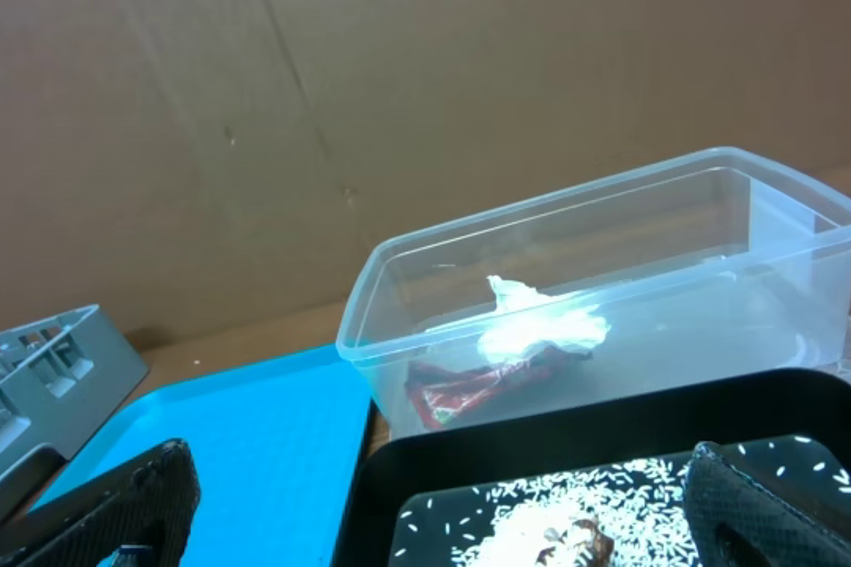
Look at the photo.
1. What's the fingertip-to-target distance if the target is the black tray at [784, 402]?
around 26.3 cm
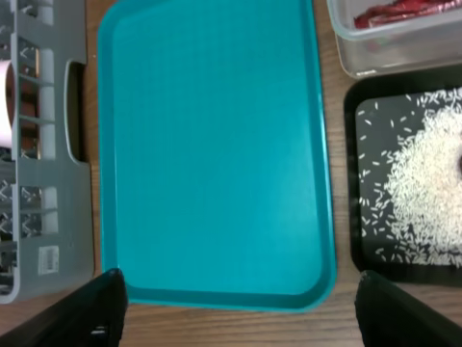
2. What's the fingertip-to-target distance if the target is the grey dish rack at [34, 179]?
around 37.9 cm
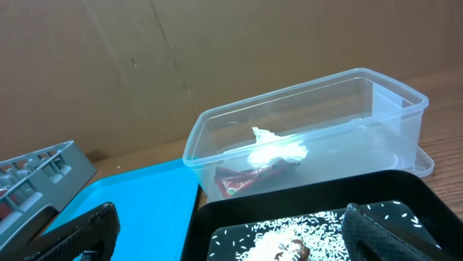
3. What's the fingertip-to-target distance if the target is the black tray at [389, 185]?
around 26.3 cm
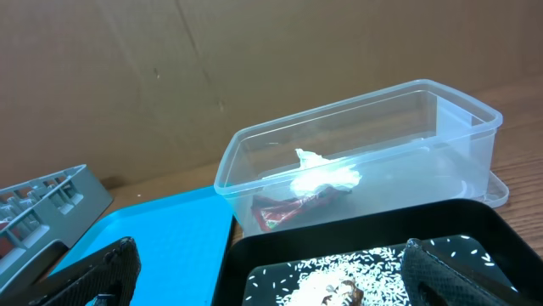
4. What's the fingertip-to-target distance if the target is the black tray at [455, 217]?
around 26.3 cm
